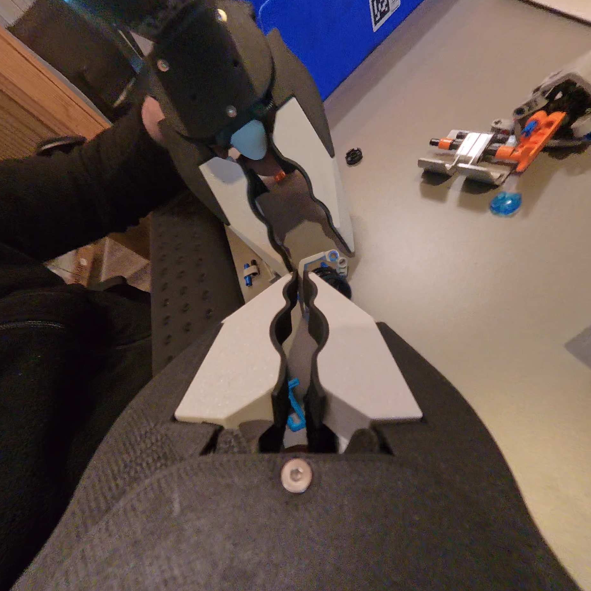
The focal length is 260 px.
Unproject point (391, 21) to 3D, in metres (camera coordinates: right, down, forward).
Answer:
(0.110, -0.310, 0.293)

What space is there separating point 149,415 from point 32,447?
21.9 centimetres

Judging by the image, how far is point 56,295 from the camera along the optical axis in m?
0.265

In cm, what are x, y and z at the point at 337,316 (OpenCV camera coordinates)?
(1.6, 0.8, 9.8)

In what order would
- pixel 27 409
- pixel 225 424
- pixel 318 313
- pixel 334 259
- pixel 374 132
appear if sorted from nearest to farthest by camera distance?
pixel 225 424 → pixel 318 313 → pixel 334 259 → pixel 27 409 → pixel 374 132

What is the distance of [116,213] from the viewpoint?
0.353 meters

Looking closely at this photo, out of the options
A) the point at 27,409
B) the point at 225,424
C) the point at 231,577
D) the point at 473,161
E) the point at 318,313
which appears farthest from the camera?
the point at 27,409

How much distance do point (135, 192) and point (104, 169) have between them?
0.039m

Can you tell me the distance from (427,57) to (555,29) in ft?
0.315

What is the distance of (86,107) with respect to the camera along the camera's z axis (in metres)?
0.579

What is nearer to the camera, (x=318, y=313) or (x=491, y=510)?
(x=491, y=510)

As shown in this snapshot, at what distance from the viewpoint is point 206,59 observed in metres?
0.147

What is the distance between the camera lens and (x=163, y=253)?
0.296 metres

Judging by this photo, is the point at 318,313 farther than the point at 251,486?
Yes

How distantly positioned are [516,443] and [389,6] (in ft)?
1.362

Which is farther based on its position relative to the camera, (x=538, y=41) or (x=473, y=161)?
(x=538, y=41)

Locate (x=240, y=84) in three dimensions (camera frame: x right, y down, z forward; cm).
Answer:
(-3.1, -12.1, 15.0)

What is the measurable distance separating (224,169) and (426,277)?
5.93 inches

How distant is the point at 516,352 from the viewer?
0.133m

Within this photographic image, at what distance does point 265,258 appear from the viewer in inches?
7.54

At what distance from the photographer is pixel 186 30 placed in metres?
0.143

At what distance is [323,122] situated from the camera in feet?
0.519
